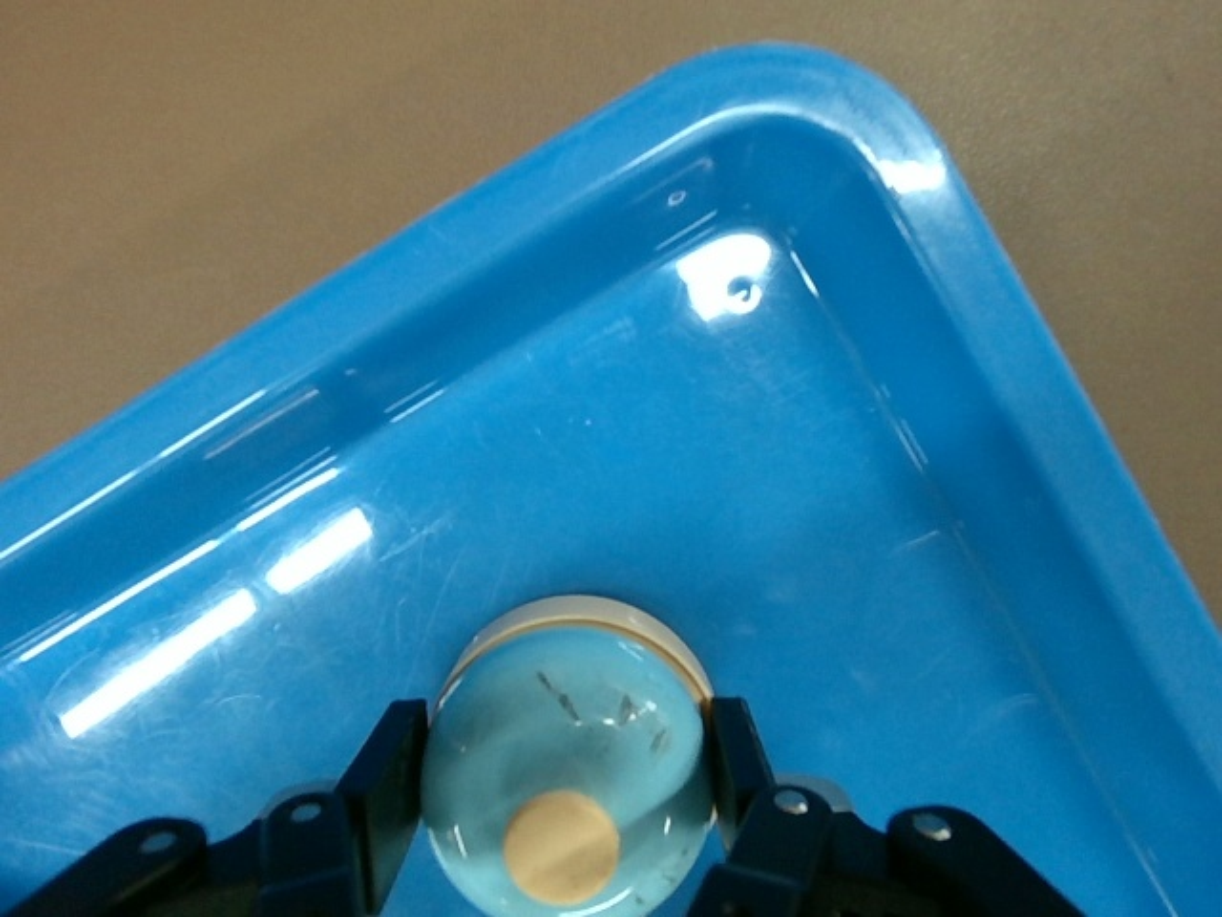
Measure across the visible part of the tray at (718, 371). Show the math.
Real span ≈ 20.4 cm
Edge pixels: (22, 474), (1129, 480)
Apparent span = √((1129 - 22)² + (480 - 474)²) = 1107 px
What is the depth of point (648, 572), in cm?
16.7
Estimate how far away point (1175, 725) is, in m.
0.14
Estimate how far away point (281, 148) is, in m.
0.17
